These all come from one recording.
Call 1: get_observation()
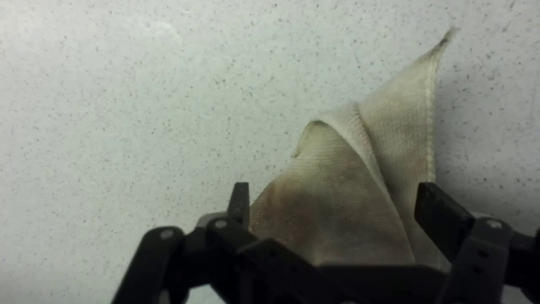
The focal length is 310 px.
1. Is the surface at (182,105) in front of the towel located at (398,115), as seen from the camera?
no
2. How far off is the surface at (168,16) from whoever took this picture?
roughly 0.218 m
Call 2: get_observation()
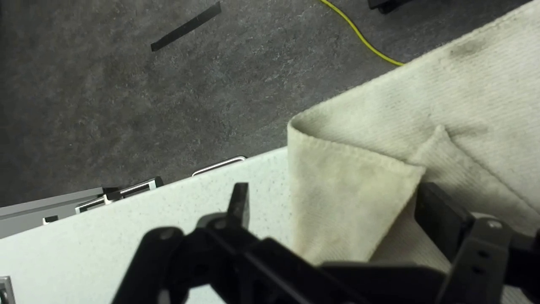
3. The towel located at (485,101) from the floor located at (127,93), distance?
roughly 1.848 m
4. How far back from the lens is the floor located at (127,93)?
roughly 1.733 m
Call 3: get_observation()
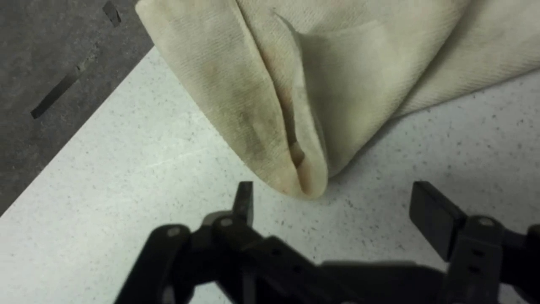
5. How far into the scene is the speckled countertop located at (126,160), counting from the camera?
roughly 0.252 m
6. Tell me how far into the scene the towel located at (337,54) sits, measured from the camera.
roughly 0.196 m
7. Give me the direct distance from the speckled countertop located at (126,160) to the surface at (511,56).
roughly 0.270 m
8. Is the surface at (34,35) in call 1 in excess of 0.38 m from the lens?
no
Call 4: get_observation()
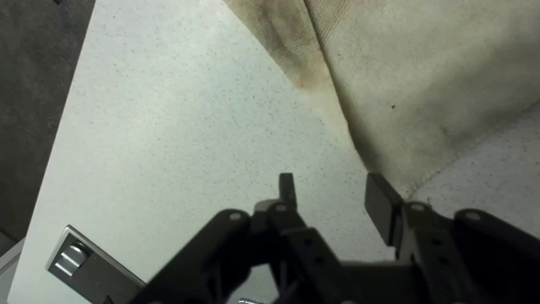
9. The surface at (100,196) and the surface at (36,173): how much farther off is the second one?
roughly 1.891 m
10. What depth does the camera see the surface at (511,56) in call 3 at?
roughly 0.174 m
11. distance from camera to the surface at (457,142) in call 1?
roughly 0.190 m
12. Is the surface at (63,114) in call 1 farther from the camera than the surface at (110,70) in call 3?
no
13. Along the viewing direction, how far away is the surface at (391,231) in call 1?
roughly 0.173 m
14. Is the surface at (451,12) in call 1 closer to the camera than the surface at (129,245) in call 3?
yes
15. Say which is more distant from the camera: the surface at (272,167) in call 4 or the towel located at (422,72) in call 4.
the surface at (272,167) in call 4
